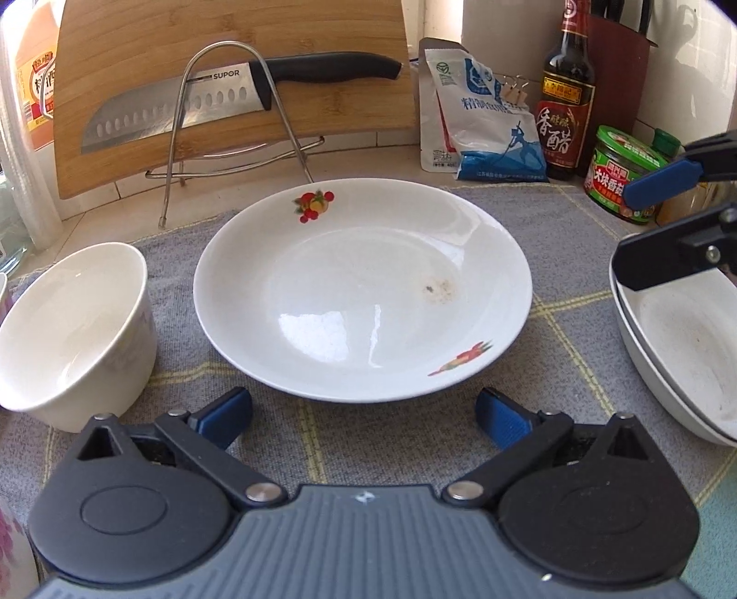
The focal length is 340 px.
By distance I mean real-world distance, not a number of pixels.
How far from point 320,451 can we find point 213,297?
3.61 inches

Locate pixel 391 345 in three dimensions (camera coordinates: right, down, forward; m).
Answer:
(0.013, 0.018, 0.172)

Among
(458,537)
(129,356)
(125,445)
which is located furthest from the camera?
(129,356)

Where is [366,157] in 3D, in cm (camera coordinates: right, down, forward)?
(0.2, -17.0, 36.1)

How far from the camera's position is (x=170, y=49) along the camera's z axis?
20.0cm

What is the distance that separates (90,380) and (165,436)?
0.053 metres

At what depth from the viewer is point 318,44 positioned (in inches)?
9.28

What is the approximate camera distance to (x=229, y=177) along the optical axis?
1.083 ft

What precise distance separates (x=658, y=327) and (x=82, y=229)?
0.540m

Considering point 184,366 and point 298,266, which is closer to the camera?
point 184,366

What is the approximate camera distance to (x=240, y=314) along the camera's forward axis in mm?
170

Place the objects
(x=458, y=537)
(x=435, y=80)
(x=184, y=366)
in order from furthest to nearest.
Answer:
(x=435, y=80), (x=184, y=366), (x=458, y=537)

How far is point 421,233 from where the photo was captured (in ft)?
0.751

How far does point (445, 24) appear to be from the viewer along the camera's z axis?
321 millimetres

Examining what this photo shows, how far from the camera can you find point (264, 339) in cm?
16.5

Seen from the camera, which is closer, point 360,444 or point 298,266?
point 360,444

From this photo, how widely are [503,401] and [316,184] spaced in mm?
193

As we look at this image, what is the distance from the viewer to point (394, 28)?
24.3 centimetres

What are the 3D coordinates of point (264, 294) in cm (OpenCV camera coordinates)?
(-5.9, -0.9, 19.6)

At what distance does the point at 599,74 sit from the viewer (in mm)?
267

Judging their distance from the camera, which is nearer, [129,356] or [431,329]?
[129,356]

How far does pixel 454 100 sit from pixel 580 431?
1.083ft

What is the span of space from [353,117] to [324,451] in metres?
0.267
